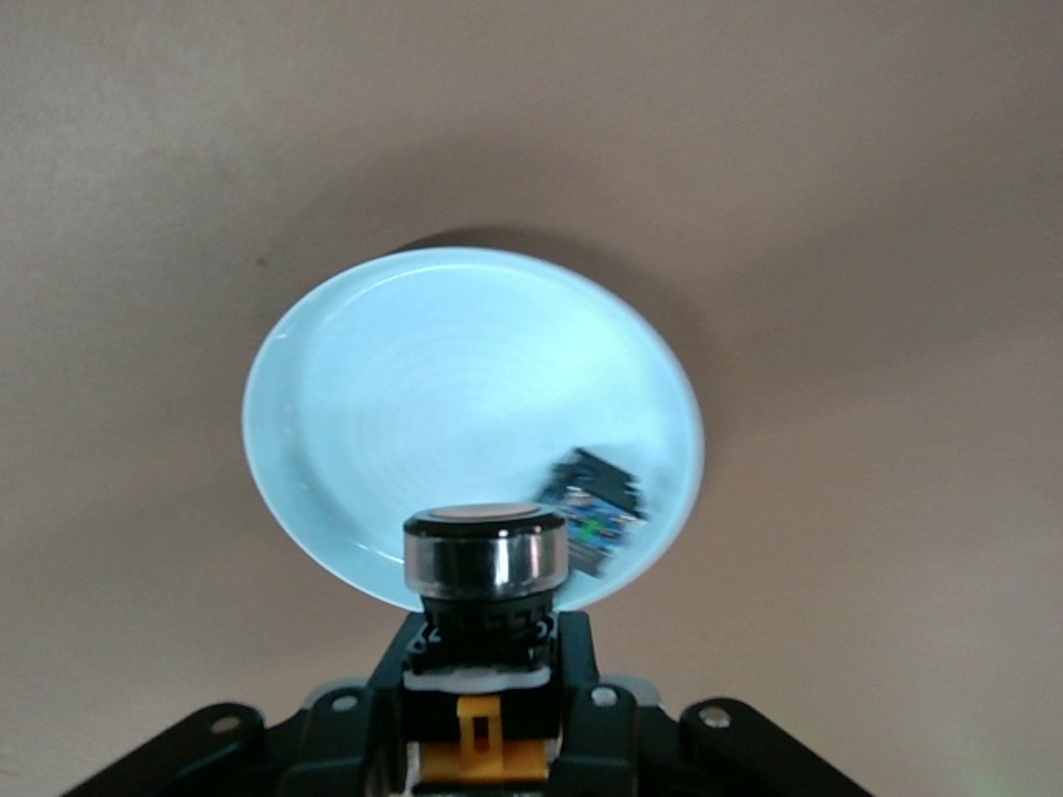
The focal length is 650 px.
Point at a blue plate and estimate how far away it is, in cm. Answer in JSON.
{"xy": [382, 399], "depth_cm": 26.8}
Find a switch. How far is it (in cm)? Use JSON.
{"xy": [485, 573], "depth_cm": 12.5}
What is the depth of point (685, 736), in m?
0.108
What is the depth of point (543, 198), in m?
0.228
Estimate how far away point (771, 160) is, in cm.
21.8
